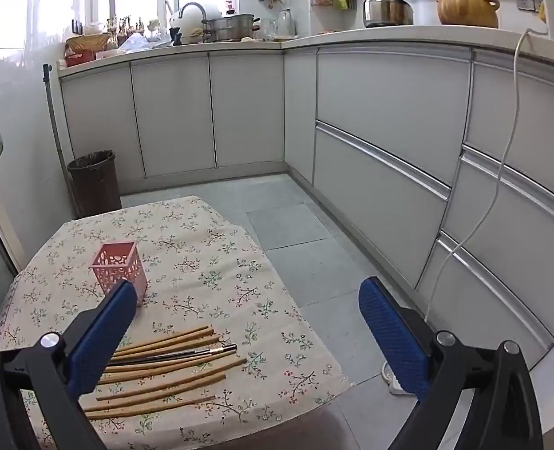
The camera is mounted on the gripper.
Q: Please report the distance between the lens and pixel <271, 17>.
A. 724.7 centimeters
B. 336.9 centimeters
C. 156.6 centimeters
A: C
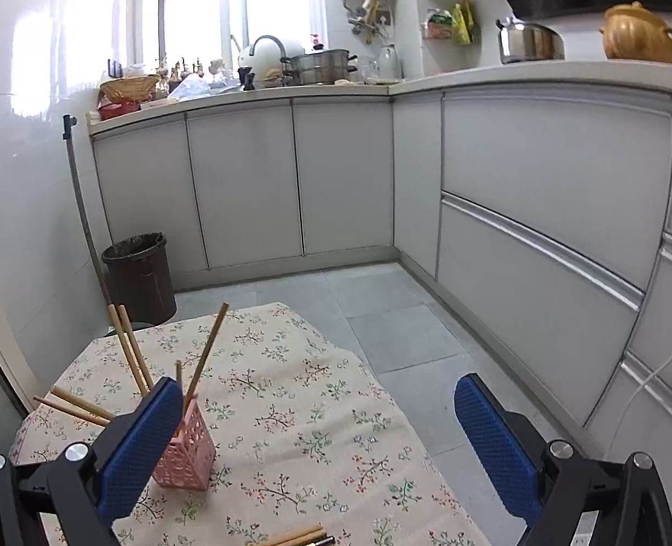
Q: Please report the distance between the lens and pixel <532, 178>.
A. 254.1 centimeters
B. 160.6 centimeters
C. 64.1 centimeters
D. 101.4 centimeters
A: C
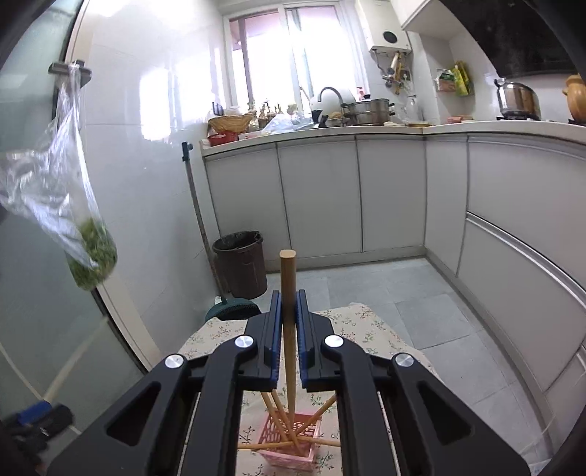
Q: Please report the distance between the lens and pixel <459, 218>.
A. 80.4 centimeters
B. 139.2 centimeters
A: A
